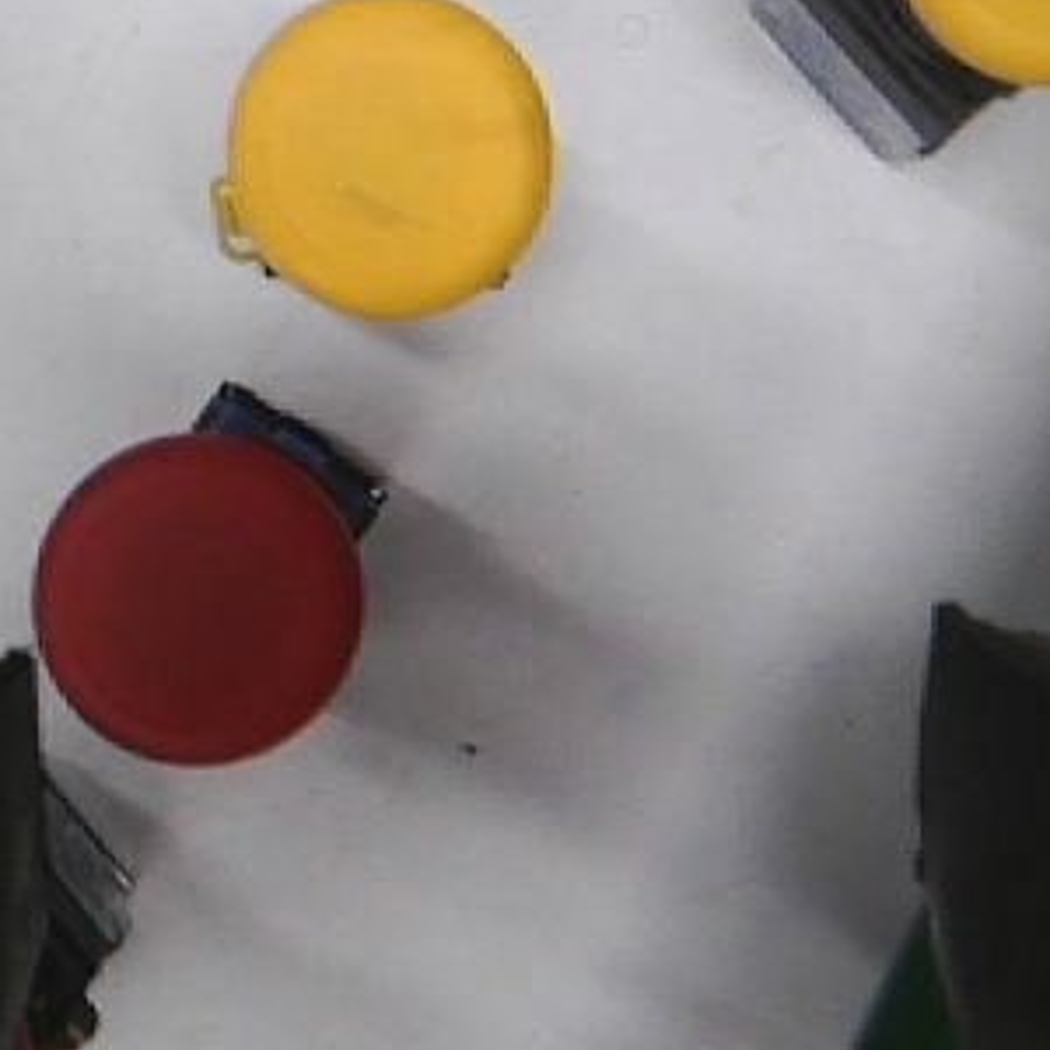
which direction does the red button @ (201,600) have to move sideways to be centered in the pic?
right
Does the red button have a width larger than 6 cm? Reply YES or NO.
NO
